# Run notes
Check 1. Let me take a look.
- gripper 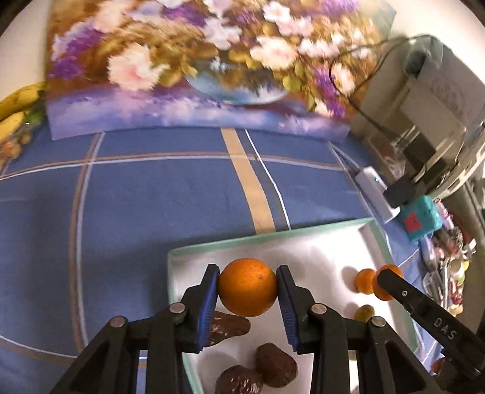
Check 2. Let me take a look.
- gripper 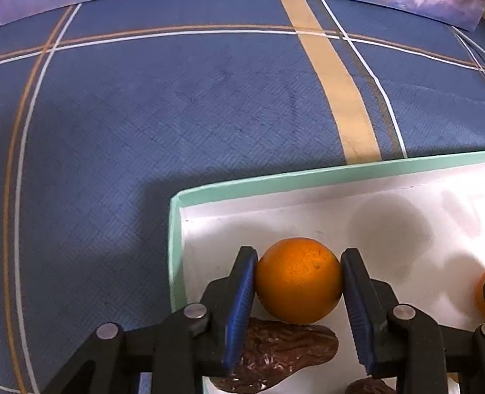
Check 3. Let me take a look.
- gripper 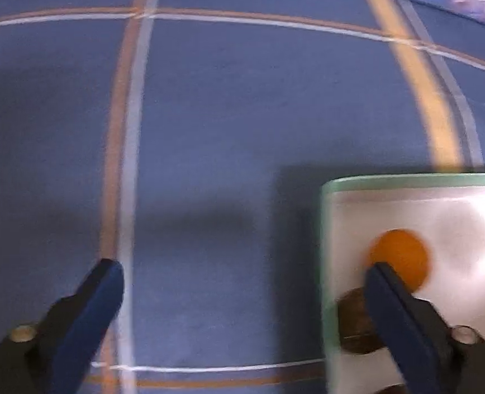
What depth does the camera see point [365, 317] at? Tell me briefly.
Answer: Roughly 0.14 m from the viewpoint.
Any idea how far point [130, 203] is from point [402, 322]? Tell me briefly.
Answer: That's roughly 0.14 m.
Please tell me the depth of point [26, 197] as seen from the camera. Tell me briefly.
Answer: Estimated at 0.17 m.
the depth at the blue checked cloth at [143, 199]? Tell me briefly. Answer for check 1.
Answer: It's 0.21 m away.
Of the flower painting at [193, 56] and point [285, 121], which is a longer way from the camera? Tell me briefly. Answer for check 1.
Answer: Point [285, 121] is further away.
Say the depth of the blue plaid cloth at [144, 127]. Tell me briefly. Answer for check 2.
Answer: 0.16 m.
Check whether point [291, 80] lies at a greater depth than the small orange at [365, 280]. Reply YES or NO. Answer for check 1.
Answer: YES
